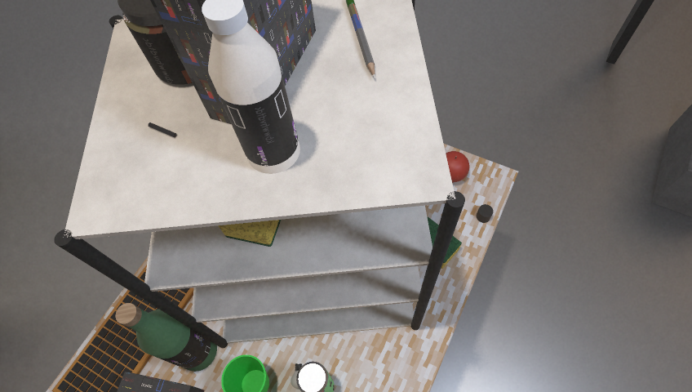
what is distance of the pencil at x=361, y=37 to the camera
=> about 545 mm
distance from camera to the can at x=314, y=378?
=> about 752 mm
Compute the depth of the spot at x=556, y=83 in camera coordinates.
=> about 2031 mm
How far does the bottle at x=250, y=87 lie from the point of view of this shot?
=> about 360 mm
For this photo, is the spot at x=179, y=353 or the cap at x=485, y=213 closer to the camera?
=> the spot at x=179, y=353
quick check: the spot at x=429, y=35 or the spot at x=483, y=265 closer to cam?
=> the spot at x=483, y=265
How far does the spot at x=406, y=196 lie from the point of view of this shot?
=> about 449 mm
Depth-wise, the spot at x=109, y=316 or the spot at x=189, y=91: which comes first?
=> the spot at x=189, y=91
